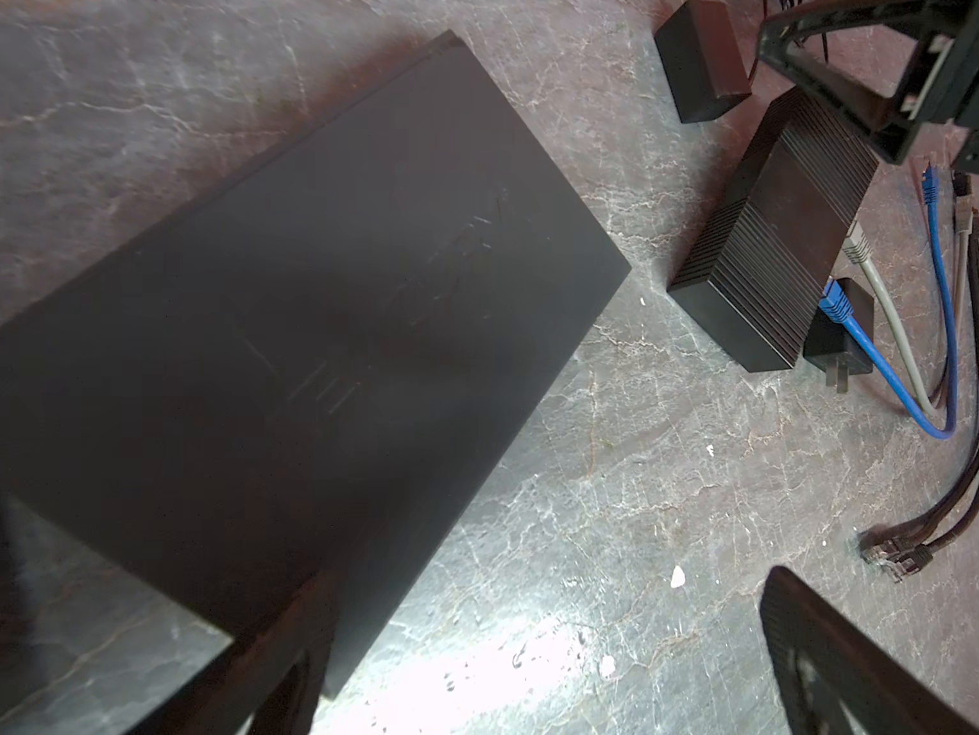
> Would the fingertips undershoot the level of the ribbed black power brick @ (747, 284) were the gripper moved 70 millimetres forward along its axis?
Yes
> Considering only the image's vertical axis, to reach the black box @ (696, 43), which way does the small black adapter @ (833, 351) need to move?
up
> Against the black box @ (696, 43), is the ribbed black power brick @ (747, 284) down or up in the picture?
down
